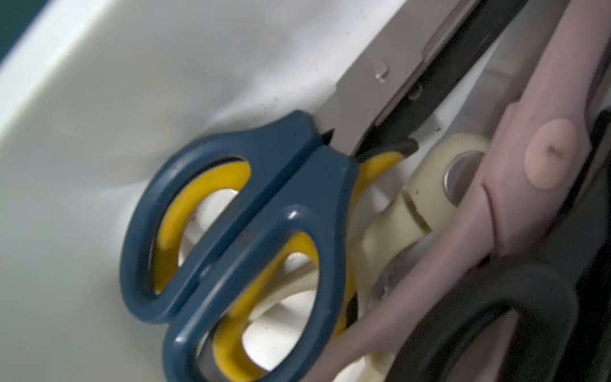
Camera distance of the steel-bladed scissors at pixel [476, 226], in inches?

I'd estimate 3.4 inches.

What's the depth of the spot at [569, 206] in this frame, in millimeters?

Depth: 83 millimeters.

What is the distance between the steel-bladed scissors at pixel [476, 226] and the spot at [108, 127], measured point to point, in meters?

That's roughly 0.083 meters.

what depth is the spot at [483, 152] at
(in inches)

About 3.8 inches from the camera.

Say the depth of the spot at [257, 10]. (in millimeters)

About 87 millimeters.

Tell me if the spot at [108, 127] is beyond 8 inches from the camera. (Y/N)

N

